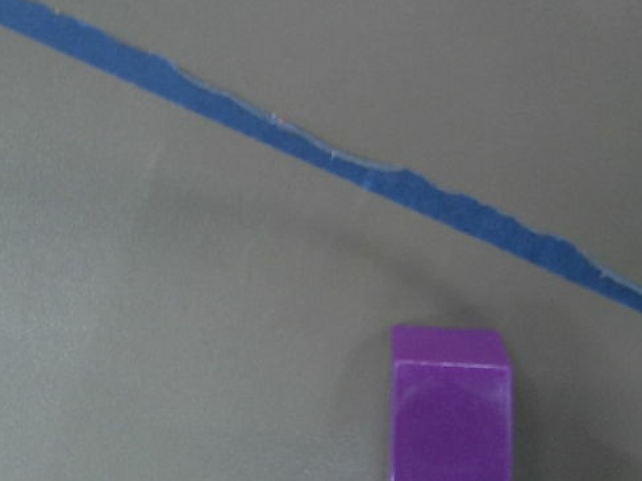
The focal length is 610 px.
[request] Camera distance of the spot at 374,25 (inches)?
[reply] It's roughly 5.9 in from the lens.
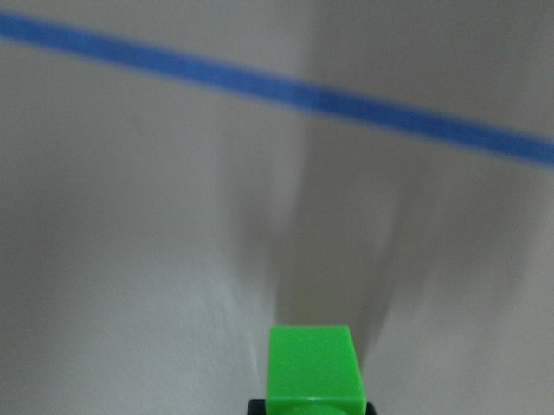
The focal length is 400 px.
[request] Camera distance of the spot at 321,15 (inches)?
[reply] It's roughly 6.5 in from the lens.
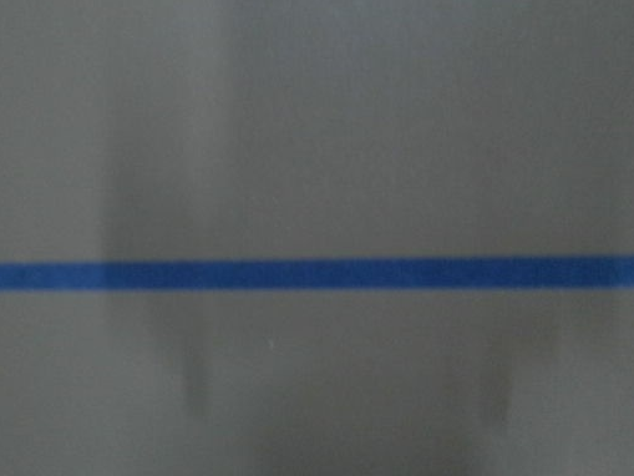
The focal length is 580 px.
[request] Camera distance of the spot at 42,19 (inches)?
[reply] It's roughly 7.3 in from the lens.
